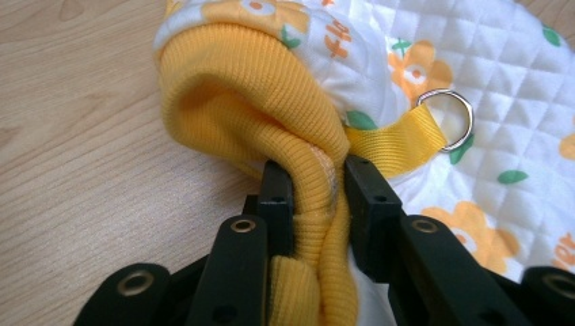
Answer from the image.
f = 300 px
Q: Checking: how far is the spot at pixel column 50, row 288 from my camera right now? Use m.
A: About 0.096 meters from the camera.
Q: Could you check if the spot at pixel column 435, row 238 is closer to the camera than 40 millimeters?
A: No.
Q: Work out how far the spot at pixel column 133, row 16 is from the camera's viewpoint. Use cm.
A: It's roughly 14.6 centimeters from the lens.
